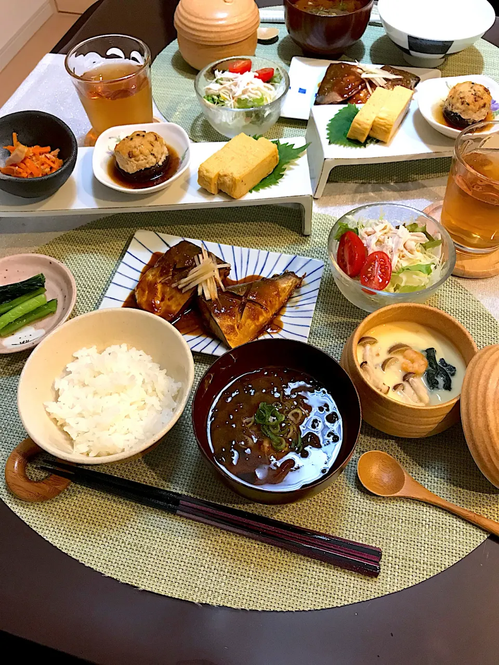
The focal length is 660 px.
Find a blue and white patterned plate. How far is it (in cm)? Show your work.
Position in the image: (238, 270)
Edge pixels: (118, 266), (316, 296)
Apparent size = sqrt((316 - 118)**2 + (296 - 266)**2) = 200 px
Physical size ~ 16.5 cm
Depth = focal length * physical size / apparent size = 660 * 16.5 / 200 = 54.5 cm
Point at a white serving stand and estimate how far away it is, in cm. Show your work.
Position in the image: (372, 154)
Edge pixels: (308, 151), (453, 139)
Apparent size = sqrt((453 - 308)**2 + (151 - 139)**2) = 145 px
Physical size ~ 13.4 cm
Depth = focal length * physical size / apparent size = 660 * 13.4 / 145 = 61.0 cm
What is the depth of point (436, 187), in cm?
64.0
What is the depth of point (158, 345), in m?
0.47
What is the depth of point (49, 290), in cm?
53.4
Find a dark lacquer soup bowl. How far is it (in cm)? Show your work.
Position in the image: (284, 411)
Edge pixels: (194, 399), (356, 441)
Apparent size = sqrt((356 - 194)**2 + (441 - 399)**2) = 167 px
Physical size ~ 10.9 cm
Depth = focal length * physical size / apparent size = 660 * 10.9 / 167 = 43.1 cm
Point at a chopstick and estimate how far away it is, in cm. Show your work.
Position in the image: (232, 519)
Edge pixels: (38, 466), (378, 564)
Apparent size = sqrt((378 - 38)**2 + (564 - 466)**2) = 354 px
Physical size ~ 22.4 cm
Depth = focal length * physical size / apparent size = 660 * 22.4 / 354 = 41.8 cm
